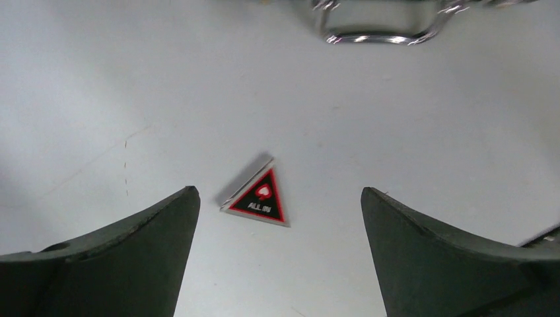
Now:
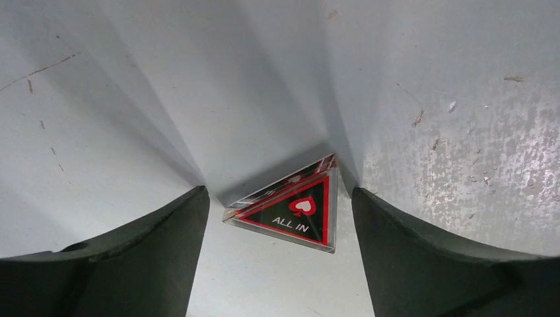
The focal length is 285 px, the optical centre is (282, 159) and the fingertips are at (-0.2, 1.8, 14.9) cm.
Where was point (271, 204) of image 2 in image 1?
[245, 194]
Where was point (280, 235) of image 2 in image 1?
[256, 217]
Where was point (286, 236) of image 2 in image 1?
[259, 218]
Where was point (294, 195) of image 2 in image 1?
[256, 184]
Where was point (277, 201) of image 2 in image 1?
[248, 191]
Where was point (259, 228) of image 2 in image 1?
[242, 213]
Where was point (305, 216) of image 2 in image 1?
[266, 199]
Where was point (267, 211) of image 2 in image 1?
[243, 198]
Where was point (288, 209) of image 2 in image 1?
[255, 195]
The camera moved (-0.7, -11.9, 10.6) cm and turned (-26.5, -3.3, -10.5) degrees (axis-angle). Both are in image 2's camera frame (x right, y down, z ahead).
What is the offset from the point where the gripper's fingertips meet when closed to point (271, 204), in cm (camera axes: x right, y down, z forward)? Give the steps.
Same point in image 1: (245, 194)
Lens distortion: small
Corrected for the turn = (245, 194) rotated by (26.5, 3.3, 10.5) degrees = (267, 53)
Disparity in y = 53 - 204 = -151 px
Pixels from centre = 53 - 159 = -106 px
Depth = (focal length * move down - pixels from centre * move ahead) / disparity = (285 * (-11.9) - (-106) * 10.6) / (-151) = (-3391.5 - (-1123.6)) / (-151) = -2267.9 / (-151) = 15.0 cm
Right of the camera = (x - centre x) * depth / focal length = (271 - 282) * 15.0 / 285 = -0.6 cm
Down from the camera = (y - centre y) * depth / focal length = (204 - 159) * 15.0 / 285 = 2.4 cm
Offset = (right, down, depth) - fingertips = (-0.6, 2.4, 15.0) - (-0.2, 1.8, 14.9) = (-0.4, 0.6, 0.1) cm
Would the fingertips close on that exact spot? yes
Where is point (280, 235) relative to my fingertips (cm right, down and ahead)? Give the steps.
Same point in image 1: (256, 217)
Lens distortion: small
Corrected for the turn = (256, 217) rotated by (26.5, 3.3, 10.5) degrees = (274, 79)
Disparity in y = 79 - 235 = -156 px
Pixels from centre = 79 - 159 = -80 px
Depth = (focal length * move down - pixels from centre * move ahead) / disparity = (285 * (-11.9) - (-80) * 10.6) / (-156) = (-3391.5 - (-848)) / (-156) = -2543.5 / (-156) = 16.3 cm
Right of the camera = (x - centre x) * depth / focal length = (280 - 282) * 16.3 / 285 = -0.1 cm
Down from the camera = (y - centre y) * depth / focal length = (235 - 159) * 16.3 / 285 = 4.3 cm
Offset = (right, down, depth) - fingertips = (-0.1, 4.3, 16.3) - (-0.2, 1.8, 14.9) = (0.1, 2.5, 1.4) cm
Would the fingertips close on that exact spot? no
